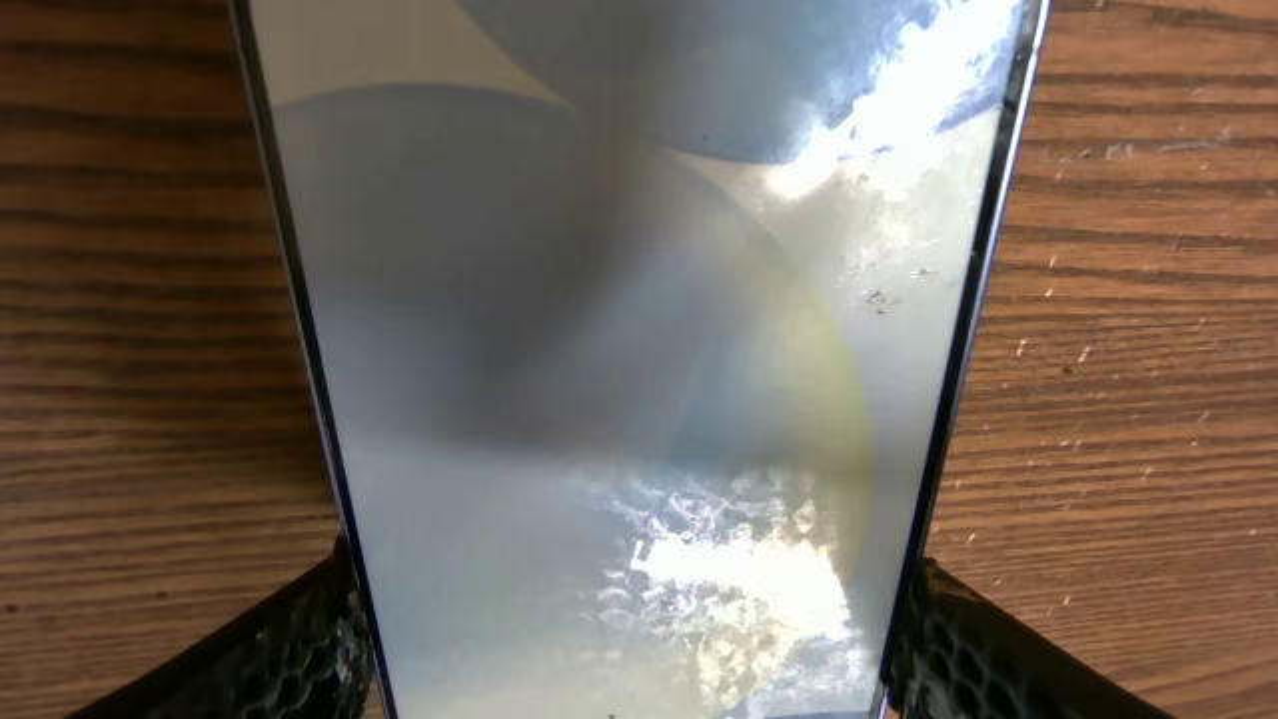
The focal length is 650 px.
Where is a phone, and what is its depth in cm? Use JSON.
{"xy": [641, 202], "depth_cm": 6.9}
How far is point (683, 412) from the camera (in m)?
0.078
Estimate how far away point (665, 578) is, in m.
0.088
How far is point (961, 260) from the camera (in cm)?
7.1
